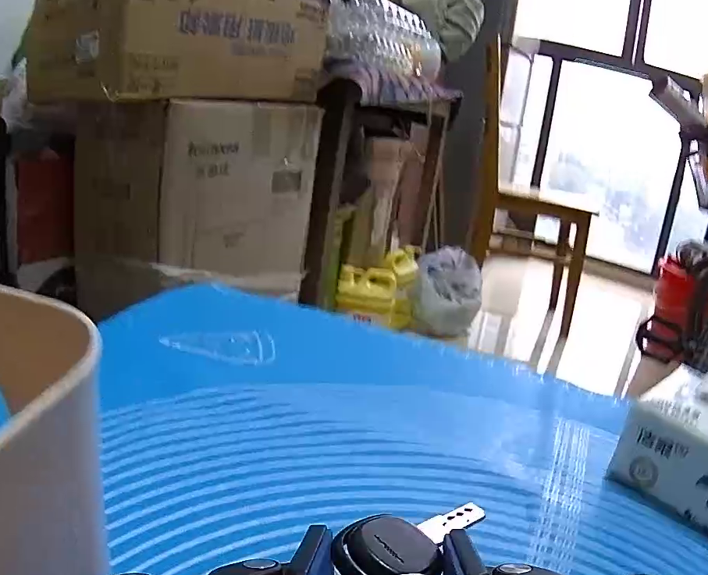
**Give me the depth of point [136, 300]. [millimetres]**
Roughly 936 mm

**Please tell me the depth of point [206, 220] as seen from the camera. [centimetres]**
Roughly 94.6 cm

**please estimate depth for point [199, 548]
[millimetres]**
Roughly 222 mm

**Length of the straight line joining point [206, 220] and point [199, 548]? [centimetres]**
Roughly 77.8 cm

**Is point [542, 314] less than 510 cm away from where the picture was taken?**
Yes

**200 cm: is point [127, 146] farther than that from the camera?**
No

